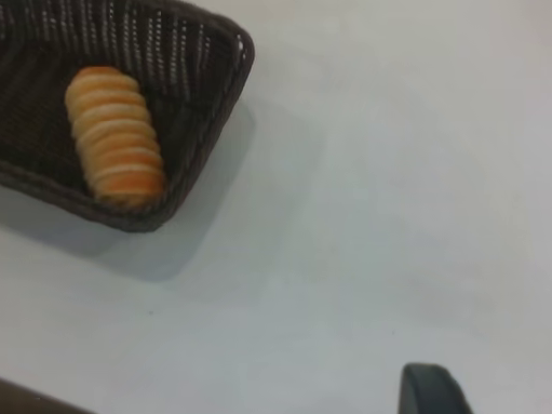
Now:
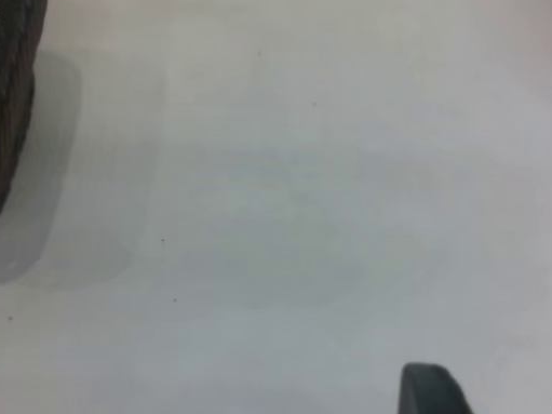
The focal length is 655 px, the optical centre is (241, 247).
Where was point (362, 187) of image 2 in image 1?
[476, 282]
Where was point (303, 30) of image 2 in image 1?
[459, 124]
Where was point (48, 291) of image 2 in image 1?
[186, 299]
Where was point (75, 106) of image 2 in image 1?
[244, 146]
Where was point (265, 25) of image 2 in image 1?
[426, 112]
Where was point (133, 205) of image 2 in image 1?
[271, 245]
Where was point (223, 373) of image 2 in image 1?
[311, 411]
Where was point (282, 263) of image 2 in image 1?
[386, 330]
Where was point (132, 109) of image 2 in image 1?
[290, 161]
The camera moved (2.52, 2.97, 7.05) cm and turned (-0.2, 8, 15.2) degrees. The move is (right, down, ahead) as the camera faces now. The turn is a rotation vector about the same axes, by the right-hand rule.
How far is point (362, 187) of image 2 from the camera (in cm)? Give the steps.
Match in image 1: (476, 282)
Lens distortion: small
Corrected for the turn = (476, 282) rotated by (0.2, -8, -15.2) degrees = (379, 230)
Parallax in y = 230 - 187 = 43 px
Pixels from centre = 230 - 247 = -17 px
Depth = (focal length · move down - pixels from centre · move ahead) / parallax = (655 · 2.97 - (-17) · 7.05) / 43 = (1945.35 - (-119.85)) / 43 = 2065.2 / 43 = 48.0 cm
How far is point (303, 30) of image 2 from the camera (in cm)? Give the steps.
Match in image 1: (459, 124)
Lens distortion: small
Corrected for the turn = (459, 124) rotated by (0.2, -8, -15.2) degrees = (324, 86)
Parallax in y = 86 - 30 = 56 px
Pixels from centre = 86 - 247 = -161 px
Depth = (focal length · move down - pixels from centre · move ahead) / parallax = (655 · 2.97 - (-161) · 7.05) / 56 = (1945.35 - (-1135.05)) / 56 = 3080.4 / 56 = 55.0 cm
